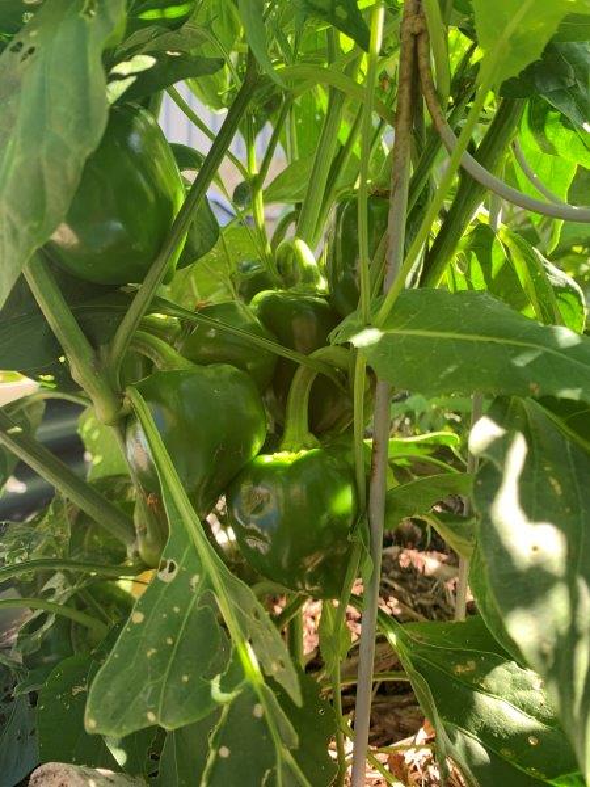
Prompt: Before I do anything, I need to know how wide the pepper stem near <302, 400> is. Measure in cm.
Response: 1.2 centimeters

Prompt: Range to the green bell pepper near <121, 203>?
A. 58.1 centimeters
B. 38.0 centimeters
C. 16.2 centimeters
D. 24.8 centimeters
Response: A.

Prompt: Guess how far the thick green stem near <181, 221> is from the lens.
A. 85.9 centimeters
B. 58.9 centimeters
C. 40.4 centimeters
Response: B.

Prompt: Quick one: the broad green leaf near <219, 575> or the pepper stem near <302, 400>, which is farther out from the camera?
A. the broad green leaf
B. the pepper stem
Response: B.

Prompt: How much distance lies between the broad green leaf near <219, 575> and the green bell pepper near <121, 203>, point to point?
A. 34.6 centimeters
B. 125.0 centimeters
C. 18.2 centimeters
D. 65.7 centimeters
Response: C.

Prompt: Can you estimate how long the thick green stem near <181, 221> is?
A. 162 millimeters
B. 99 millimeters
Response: A.

